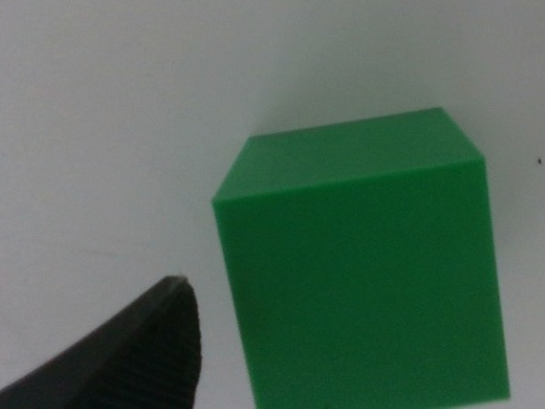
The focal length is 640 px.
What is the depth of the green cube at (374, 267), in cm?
11.9
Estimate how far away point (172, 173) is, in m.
0.168
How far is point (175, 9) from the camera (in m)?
0.158
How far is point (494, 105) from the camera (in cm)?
16.8
